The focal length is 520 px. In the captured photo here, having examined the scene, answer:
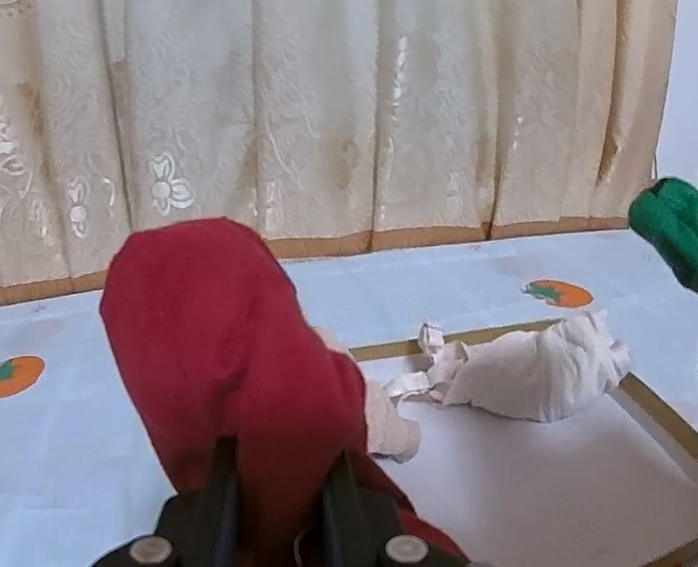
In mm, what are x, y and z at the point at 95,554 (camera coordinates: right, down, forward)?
(-143, 157, 240)

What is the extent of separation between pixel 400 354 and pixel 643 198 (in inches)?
11.25

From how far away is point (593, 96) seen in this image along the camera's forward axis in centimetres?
68.3

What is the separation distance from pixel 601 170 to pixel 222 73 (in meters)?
0.596

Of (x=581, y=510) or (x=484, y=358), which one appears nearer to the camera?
(x=581, y=510)

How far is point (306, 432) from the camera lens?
0.101 meters

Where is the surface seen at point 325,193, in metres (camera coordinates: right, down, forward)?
(-0.029, -0.119, 0.667)

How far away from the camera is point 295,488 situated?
0.317ft

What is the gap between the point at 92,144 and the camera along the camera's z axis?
1.795 ft

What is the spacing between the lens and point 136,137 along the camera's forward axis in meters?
0.562

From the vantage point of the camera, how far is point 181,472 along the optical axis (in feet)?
0.391

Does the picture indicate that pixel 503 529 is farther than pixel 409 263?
No

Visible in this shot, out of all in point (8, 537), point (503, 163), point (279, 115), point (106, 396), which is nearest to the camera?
point (8, 537)

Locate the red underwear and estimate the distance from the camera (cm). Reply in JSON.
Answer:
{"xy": [228, 354], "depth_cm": 11.0}

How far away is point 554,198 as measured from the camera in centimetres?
75.1

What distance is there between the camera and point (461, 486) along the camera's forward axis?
29.8 cm

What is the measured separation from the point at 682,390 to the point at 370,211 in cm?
46.1

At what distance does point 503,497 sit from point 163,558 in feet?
0.876
